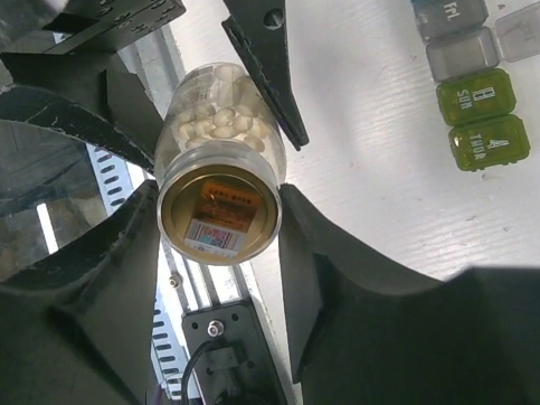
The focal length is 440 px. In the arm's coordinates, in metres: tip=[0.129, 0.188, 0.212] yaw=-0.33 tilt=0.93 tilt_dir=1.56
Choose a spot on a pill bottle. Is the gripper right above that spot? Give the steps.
Pill bottle: pixel (220, 159)
Where the gripper would land: (327, 159)
Offset right in the image: about 0.008 m (as if seen from straight overhead; perspective puts the point's pixel left of the landing spot)
Offset up in the image: about 0.012 m
Image right, in the arm's axes = (cos(yaw), sin(yaw)) = (cos(-0.33), sin(-0.33)) = (0.946, -0.324)
Image up, in the arm's axes = (-sin(yaw), cos(yaw)) = (0.324, 0.946)
Move = offset right * image right + offset up * image up = 0.008 * (0.946, -0.324) + 0.012 * (0.324, 0.946) = (0.011, 0.009) m
New position = tip + move = (0.129, 0.188) + (0.011, 0.009) = (0.140, 0.197) m
Distance to move = sqrt(0.011^2 + 0.009^2) = 0.014 m
Lined up (within 0.02 m)? 0.014 < 0.02, so yes
